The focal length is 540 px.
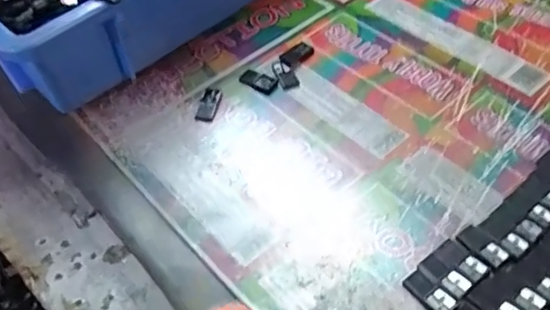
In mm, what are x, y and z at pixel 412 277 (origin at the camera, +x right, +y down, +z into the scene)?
(73, 66, 287)

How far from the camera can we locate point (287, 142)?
1.166 ft

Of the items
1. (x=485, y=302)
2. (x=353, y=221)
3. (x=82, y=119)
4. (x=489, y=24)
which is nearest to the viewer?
(x=485, y=302)

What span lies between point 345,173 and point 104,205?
0.153 m

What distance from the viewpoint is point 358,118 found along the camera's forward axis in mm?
369

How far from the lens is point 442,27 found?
1.417 ft

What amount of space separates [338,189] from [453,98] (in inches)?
4.54

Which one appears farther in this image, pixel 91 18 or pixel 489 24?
pixel 489 24

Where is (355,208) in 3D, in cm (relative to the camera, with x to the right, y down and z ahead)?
(4.8, 3.2, 32.0)

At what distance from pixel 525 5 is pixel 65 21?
354 millimetres

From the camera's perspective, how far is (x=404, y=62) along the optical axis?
40.4cm

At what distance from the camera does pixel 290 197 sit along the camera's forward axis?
327mm

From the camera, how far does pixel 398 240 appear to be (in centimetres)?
30.4

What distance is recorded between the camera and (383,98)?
381 mm

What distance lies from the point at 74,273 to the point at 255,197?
0.114 metres

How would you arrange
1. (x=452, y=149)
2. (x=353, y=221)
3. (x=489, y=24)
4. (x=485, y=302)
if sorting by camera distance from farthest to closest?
(x=489, y=24) → (x=452, y=149) → (x=353, y=221) → (x=485, y=302)

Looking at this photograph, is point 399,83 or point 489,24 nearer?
point 399,83

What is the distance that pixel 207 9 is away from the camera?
1.475ft

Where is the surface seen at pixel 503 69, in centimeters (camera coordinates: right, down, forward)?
(16.6, -6.2, 39.1)

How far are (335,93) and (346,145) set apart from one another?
5.1cm

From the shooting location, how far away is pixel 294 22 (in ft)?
1.469

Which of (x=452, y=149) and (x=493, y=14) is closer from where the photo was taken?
(x=452, y=149)

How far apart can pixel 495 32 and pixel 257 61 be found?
0.188 metres
